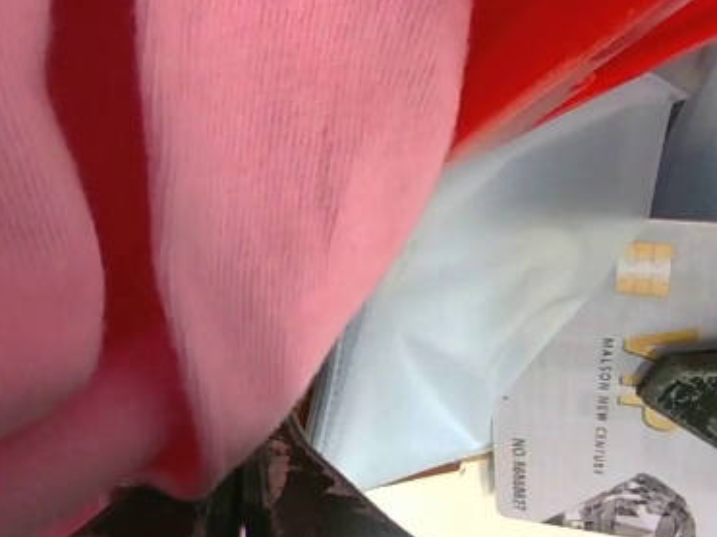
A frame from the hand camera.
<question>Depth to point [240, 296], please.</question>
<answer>roughly 8.8 centimetres</answer>
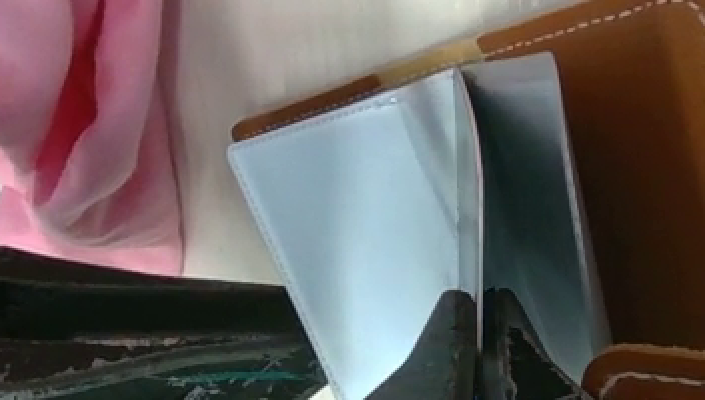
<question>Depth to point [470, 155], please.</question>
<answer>roughly 15.4 centimetres</answer>
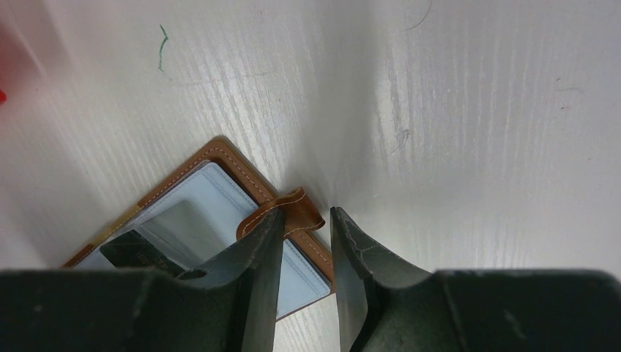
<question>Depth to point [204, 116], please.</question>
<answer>roughly 13.7 centimetres</answer>
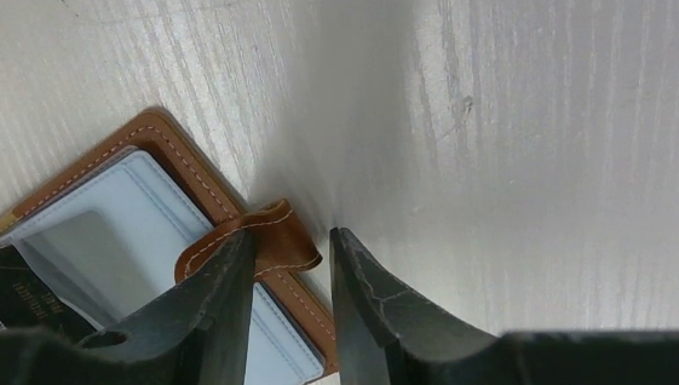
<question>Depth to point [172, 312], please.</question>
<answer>roughly 8.4 centimetres</answer>
